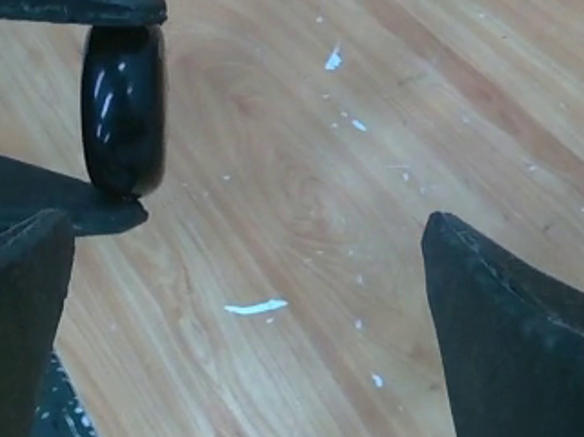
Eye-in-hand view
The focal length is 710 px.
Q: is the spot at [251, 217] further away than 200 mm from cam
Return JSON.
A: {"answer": true}
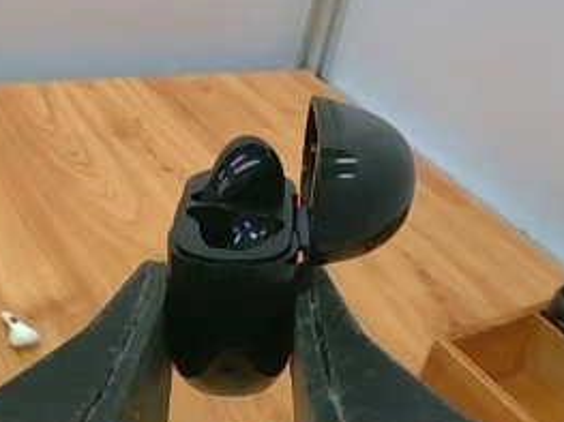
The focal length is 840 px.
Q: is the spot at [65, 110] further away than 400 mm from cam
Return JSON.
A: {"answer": true}
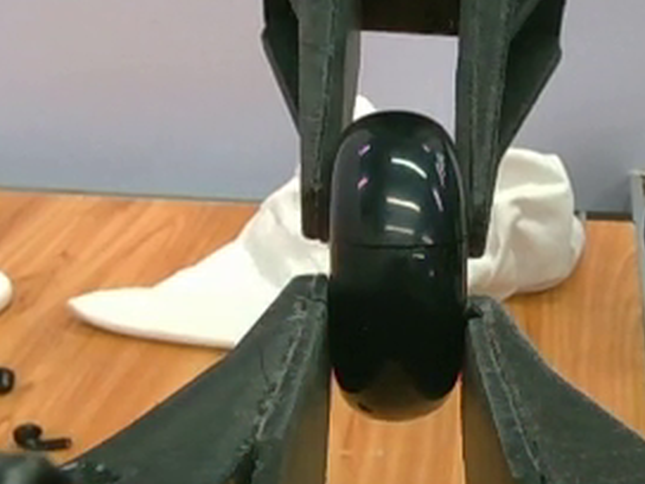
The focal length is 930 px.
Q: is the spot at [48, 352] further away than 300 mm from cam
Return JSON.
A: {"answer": true}
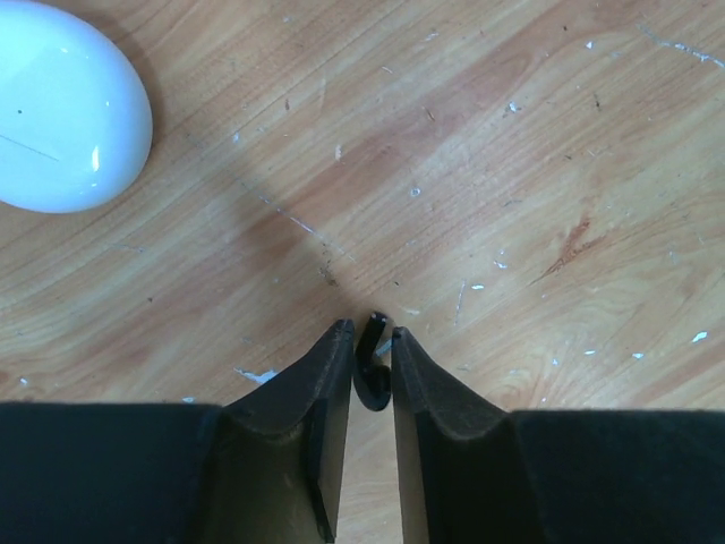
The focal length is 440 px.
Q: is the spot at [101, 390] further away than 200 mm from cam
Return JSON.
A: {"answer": false}
